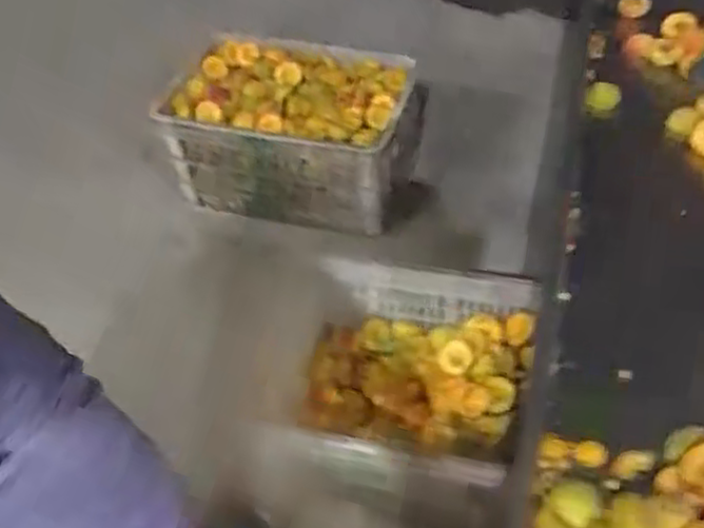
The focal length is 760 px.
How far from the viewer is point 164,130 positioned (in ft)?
5.328

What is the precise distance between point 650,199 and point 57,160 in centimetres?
157.1

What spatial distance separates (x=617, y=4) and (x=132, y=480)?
1.567 m

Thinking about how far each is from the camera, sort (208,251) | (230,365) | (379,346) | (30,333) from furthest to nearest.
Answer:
(208,251)
(230,365)
(379,346)
(30,333)

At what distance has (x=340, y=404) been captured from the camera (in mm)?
1384

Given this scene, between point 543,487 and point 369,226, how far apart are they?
87.5 cm

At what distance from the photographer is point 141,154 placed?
2025 mm

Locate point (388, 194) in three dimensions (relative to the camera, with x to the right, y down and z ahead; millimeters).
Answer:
(79, -150, 1642)

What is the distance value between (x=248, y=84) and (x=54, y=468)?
1.482 meters

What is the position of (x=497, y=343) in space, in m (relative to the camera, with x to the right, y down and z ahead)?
(0.250, 0.135, 1.292)

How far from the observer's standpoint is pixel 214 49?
1.759 meters

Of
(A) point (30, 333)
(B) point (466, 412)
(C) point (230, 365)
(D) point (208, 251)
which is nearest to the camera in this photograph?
(A) point (30, 333)

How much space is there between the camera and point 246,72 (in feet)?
5.797

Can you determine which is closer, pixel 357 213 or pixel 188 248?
pixel 357 213

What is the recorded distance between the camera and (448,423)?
1.236 m

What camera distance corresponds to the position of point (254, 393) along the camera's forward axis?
4.876 ft

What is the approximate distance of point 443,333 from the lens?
1.350 m

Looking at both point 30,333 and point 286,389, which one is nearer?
point 30,333

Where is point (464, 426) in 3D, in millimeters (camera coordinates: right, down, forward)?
(180, 260, 1213)

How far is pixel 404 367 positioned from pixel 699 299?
554mm

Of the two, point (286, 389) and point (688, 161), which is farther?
point (286, 389)

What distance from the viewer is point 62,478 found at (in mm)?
372

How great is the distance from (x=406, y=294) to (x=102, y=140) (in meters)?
1.088
